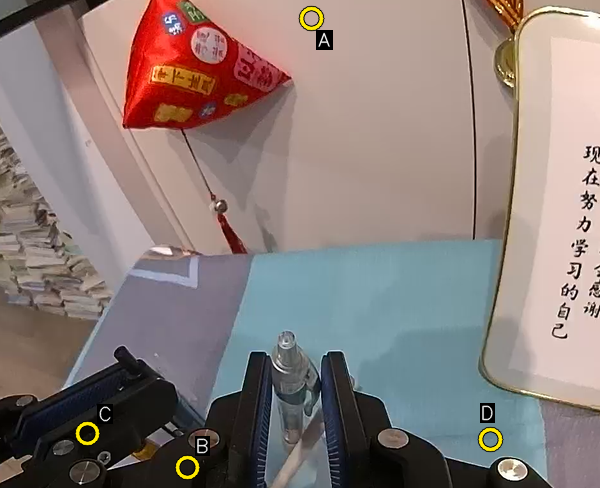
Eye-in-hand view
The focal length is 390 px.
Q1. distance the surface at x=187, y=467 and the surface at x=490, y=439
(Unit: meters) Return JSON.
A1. {"estimate_m": 0.225}

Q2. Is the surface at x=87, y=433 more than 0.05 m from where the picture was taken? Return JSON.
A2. {"estimate": true}

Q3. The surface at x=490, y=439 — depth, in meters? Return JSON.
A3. {"estimate_m": 0.214}

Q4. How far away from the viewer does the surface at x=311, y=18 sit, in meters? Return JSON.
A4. {"estimate_m": 0.417}

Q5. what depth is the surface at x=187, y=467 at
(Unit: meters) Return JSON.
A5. {"estimate_m": 0.067}

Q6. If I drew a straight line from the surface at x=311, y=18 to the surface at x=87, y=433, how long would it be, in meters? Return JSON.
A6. {"estimate_m": 0.464}

